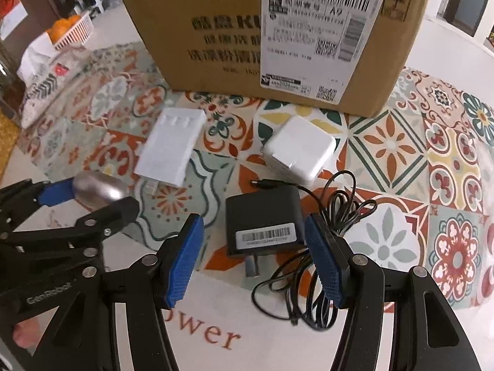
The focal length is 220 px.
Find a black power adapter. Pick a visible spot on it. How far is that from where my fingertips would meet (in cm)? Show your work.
Where the fingertips would meet: at (255, 221), depth ≈ 12.9 cm
Black power adapter: at (263, 220), depth ≈ 13.4 cm
Forward = object depth - fingertip depth = 13.4 - 12.9 = 0.5 cm
Right of the fingertips ≈ 0.5 cm
Down from the fingertips ≈ 0.1 cm
Straight-line distance = √(forward² + right² + down²) = √(0.5² + 0.5² + 0.1²) = 0.7 cm
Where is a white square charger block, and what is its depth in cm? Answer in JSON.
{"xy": [298, 150], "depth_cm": 15.5}
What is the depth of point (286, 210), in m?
0.134
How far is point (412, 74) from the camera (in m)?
0.217
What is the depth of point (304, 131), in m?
0.161
